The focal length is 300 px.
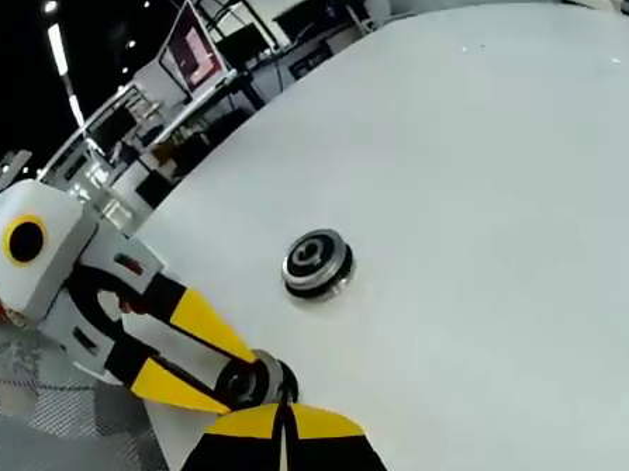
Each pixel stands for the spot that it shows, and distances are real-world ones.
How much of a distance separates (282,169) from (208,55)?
20.34 inches

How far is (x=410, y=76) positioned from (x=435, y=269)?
329 millimetres

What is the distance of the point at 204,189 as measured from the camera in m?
0.447

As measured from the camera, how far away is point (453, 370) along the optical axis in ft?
0.344

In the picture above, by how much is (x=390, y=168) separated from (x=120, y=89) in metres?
5.731

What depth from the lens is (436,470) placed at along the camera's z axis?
78mm

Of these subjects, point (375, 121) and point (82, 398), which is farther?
point (375, 121)

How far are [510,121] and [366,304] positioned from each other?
0.629 feet

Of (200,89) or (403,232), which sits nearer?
(403,232)

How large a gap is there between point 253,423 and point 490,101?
30.1 centimetres

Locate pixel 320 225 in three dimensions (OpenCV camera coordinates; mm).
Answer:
(4, -7, 222)

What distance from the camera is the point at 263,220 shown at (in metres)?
0.271

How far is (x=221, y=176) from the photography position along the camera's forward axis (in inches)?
17.42

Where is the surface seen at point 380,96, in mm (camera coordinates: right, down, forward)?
(89, -182, 353)

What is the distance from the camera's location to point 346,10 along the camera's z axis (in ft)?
6.232

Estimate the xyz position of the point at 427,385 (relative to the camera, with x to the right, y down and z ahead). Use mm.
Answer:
(48, 61, 106)

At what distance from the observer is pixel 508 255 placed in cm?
12.6

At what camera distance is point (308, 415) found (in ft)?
0.283

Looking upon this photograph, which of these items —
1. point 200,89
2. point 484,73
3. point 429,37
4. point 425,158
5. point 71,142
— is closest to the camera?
point 425,158

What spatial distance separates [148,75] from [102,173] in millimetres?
1965

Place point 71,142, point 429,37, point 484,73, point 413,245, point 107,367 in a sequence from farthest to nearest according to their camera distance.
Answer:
point 71,142 → point 429,37 → point 484,73 → point 413,245 → point 107,367

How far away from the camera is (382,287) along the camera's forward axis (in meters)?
0.155

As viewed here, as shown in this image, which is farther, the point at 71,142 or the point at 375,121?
the point at 71,142
